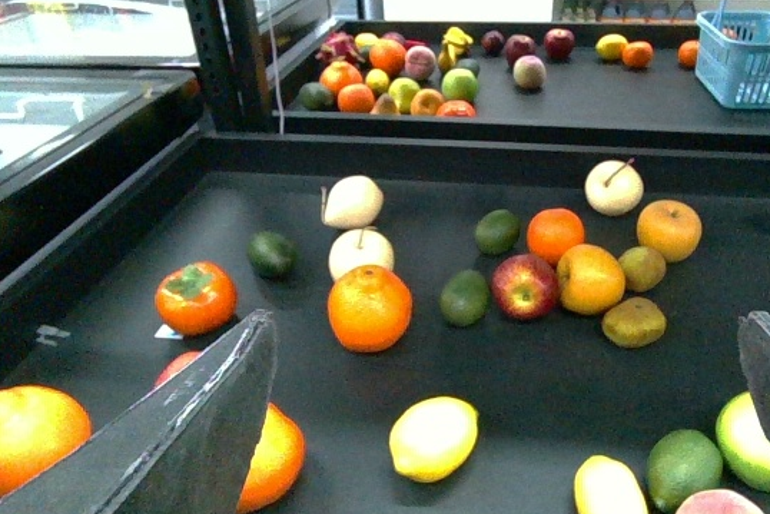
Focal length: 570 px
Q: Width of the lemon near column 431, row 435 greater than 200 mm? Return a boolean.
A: false
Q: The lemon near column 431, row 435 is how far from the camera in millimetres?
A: 497 mm
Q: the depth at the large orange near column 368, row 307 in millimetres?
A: 618 mm
